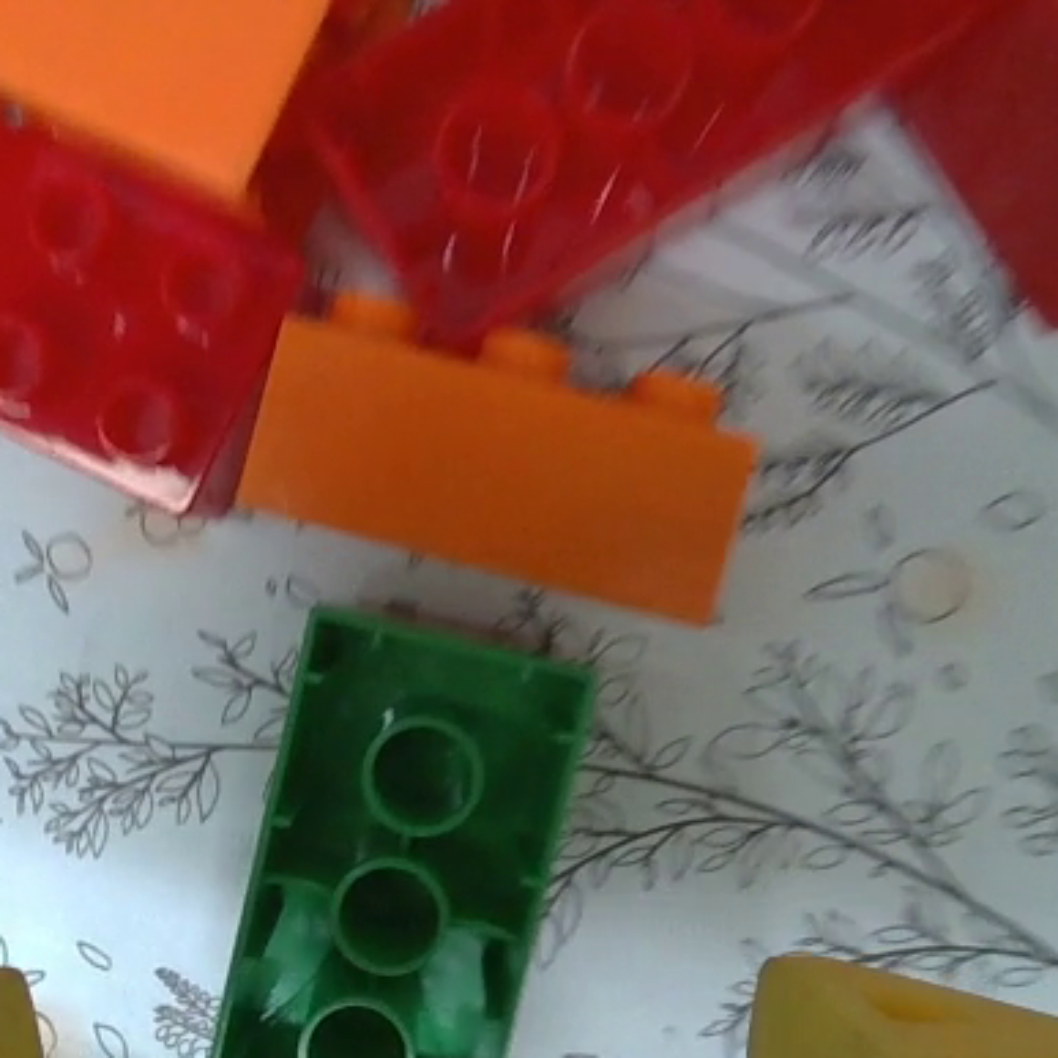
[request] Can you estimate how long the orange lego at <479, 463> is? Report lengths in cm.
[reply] approximately 4.7cm
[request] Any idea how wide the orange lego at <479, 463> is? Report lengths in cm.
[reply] approximately 2.4cm
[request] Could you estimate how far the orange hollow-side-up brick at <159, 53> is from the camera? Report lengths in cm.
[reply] approximately 10.3cm
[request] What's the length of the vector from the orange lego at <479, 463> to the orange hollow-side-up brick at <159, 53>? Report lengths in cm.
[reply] approximately 5.0cm
